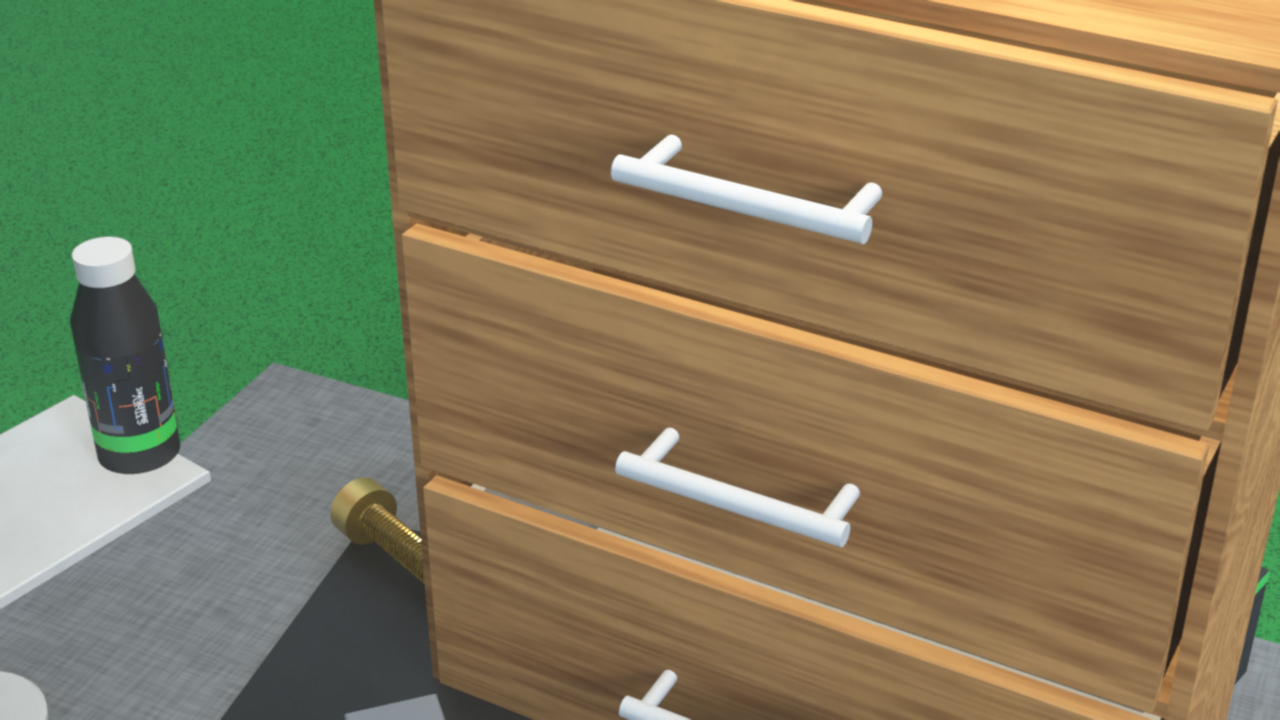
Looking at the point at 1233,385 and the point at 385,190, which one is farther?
the point at 385,190

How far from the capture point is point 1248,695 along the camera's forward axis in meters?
1.06

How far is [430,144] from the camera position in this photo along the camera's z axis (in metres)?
0.86

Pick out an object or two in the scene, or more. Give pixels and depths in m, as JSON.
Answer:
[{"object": "bottle", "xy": [122, 361], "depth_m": 0.993}]

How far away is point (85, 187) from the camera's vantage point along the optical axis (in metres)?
2.98

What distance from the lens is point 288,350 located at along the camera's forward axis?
8.476 ft

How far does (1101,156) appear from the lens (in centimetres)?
70.0

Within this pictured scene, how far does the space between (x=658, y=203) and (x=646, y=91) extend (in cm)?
5.2

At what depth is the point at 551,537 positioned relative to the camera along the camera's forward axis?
3.119 ft

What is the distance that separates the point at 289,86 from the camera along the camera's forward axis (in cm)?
329.0

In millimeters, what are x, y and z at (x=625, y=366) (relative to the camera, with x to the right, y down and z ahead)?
(-7, 3, 869)

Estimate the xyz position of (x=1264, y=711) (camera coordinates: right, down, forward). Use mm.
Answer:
(348, 196, 1052)

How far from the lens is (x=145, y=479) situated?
3.373ft

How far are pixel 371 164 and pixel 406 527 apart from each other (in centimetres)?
196.3

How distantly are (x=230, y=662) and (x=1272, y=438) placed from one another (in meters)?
0.59

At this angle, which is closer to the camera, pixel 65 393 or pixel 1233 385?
pixel 1233 385

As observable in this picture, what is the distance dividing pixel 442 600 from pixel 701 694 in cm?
15.7
